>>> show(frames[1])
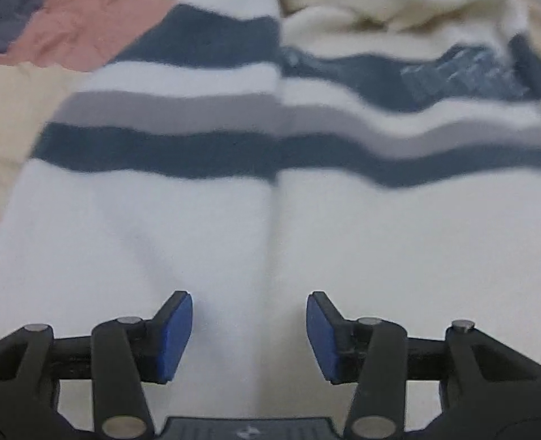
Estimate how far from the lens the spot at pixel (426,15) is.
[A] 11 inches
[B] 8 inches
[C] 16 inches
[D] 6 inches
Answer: [C] 16 inches
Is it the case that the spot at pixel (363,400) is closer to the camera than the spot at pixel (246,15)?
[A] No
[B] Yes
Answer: [B] Yes
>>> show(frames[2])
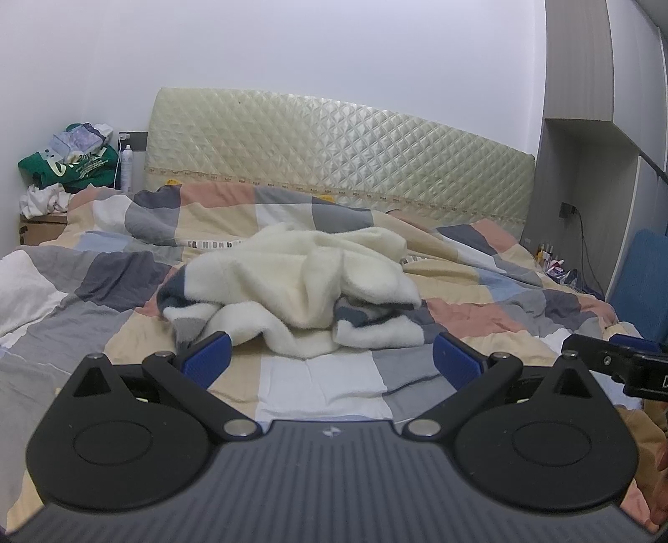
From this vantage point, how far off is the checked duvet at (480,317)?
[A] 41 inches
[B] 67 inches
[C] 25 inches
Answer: [C] 25 inches
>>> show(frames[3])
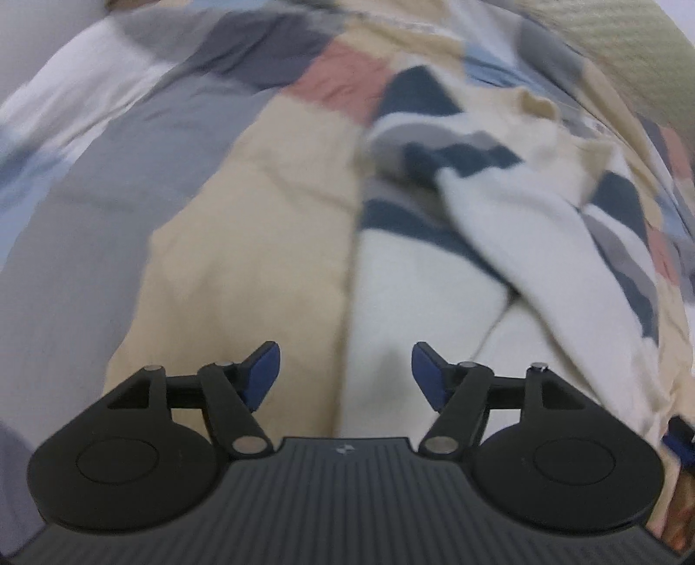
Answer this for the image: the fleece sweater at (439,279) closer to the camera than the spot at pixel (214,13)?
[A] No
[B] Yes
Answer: [B] Yes
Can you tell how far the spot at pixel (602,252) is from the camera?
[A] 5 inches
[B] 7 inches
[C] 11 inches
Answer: [C] 11 inches
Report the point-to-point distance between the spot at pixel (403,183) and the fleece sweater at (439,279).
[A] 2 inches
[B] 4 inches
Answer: [B] 4 inches
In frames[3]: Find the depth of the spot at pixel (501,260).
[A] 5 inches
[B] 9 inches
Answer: [B] 9 inches
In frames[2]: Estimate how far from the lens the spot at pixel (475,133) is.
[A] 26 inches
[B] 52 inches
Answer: [B] 52 inches
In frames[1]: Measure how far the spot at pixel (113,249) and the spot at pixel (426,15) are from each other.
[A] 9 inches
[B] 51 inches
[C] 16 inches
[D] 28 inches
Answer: [C] 16 inches
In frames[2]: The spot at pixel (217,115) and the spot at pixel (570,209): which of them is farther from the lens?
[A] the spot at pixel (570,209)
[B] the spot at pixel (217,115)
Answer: [A] the spot at pixel (570,209)
